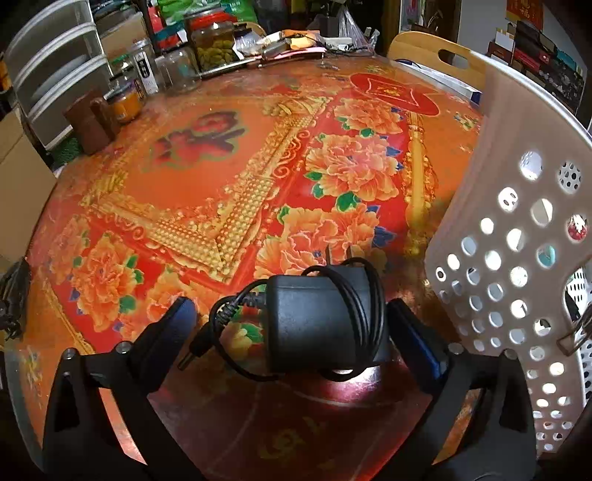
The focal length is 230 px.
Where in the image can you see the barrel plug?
(192,352)

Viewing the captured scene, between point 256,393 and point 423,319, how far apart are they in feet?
0.356

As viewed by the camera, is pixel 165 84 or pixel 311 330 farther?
pixel 165 84

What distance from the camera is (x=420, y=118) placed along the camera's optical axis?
240mm

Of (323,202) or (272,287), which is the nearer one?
(272,287)

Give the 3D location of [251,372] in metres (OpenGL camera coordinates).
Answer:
(-0.022, -0.080, -0.112)

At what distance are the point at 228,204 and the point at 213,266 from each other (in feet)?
0.182

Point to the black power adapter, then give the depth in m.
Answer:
[318,322], 0.088 m

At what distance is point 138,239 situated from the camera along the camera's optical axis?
169 millimetres

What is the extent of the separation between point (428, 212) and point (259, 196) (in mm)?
138

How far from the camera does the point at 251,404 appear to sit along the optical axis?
10.0 centimetres

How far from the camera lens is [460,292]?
8.6 cm

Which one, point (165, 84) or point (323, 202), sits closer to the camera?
point (323, 202)

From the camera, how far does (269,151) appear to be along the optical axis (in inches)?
8.37

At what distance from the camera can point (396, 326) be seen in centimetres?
9.1

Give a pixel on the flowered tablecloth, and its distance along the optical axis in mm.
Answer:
[222, 178], 198 mm

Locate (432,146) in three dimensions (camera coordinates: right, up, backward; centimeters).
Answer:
(15.9, 9.7, -20.4)

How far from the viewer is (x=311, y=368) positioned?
82 mm

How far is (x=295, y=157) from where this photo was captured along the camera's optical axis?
0.670ft

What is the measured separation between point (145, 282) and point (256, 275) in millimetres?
89
